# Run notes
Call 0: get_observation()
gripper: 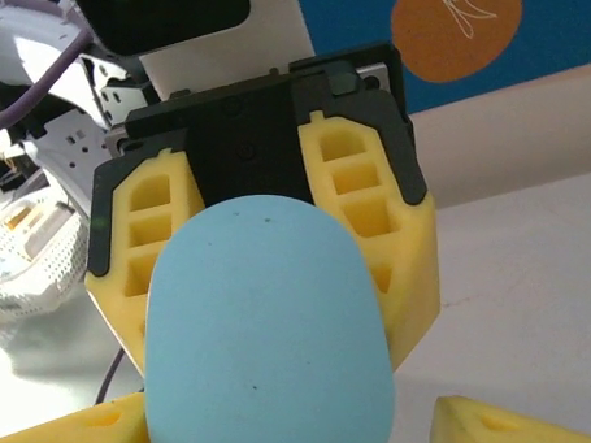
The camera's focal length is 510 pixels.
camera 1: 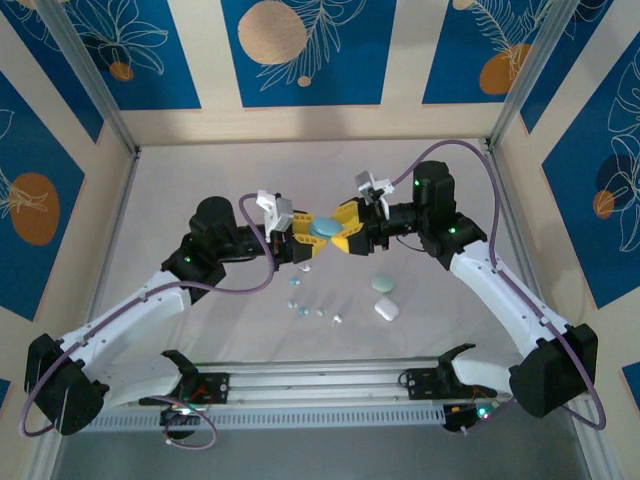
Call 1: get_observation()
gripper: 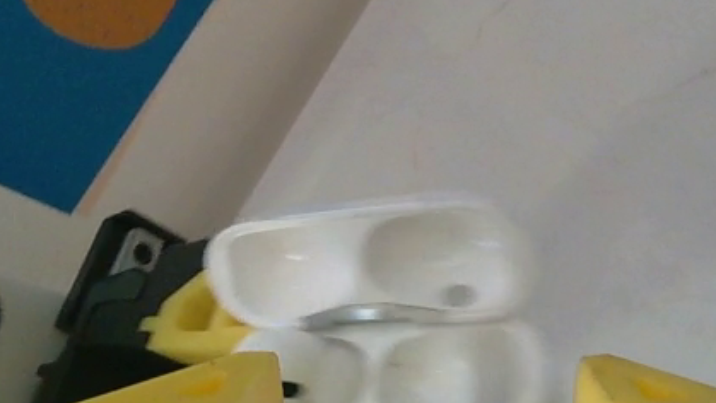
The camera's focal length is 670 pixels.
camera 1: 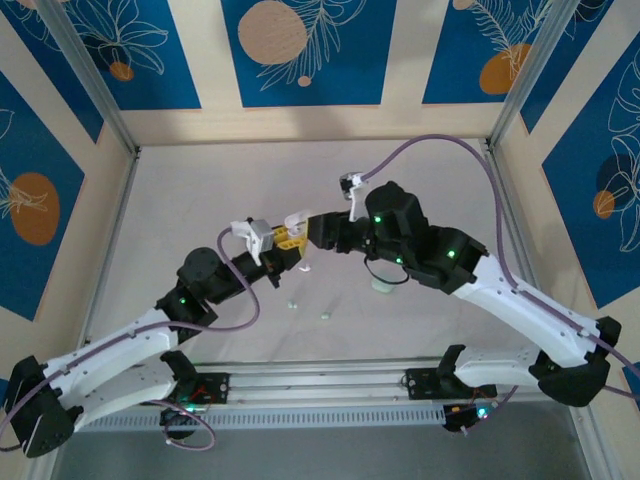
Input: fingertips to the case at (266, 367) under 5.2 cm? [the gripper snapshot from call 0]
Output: yes
